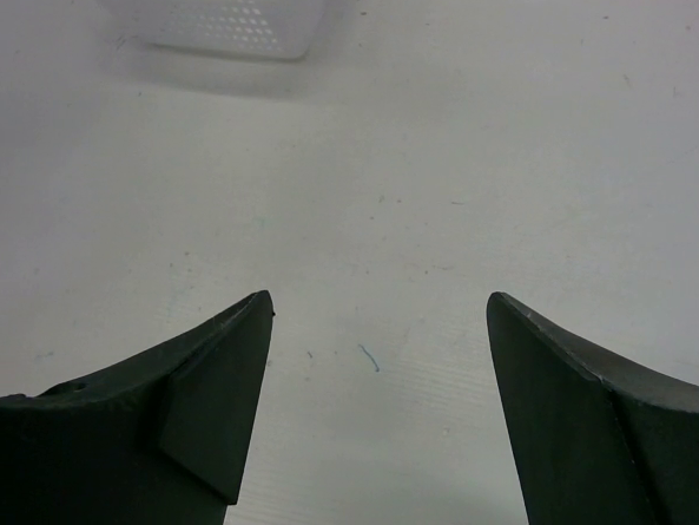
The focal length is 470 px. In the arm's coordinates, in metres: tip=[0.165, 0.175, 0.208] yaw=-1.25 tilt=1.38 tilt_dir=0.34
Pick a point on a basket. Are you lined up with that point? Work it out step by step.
Basket: at (246, 6)
Spot straight below the gripper: (415, 409)
Offset right in the picture: about -0.125 m
Offset up in the picture: about 0.309 m
Picture right, in the arm's axes = (cos(yaw), sin(yaw)) = (cos(-1.25), sin(-1.25)) = (0.315, -0.949)
Picture up, in the arm's axes = (-sin(yaw), cos(yaw)) = (0.949, 0.315)
Move = offset right * picture right + offset up * picture up = -0.125 * (0.315, -0.949) + 0.309 * (0.949, 0.315) = (0.254, 0.216) m
New position = tip + move = (0.165, 0.175) + (0.254, 0.216) = (0.419, 0.391) m
Length of the move = sqrt(0.254^2 + 0.216^2) = 0.333 m
Lined up (within 0.02 m)? 0.333 >= 0.02, so no
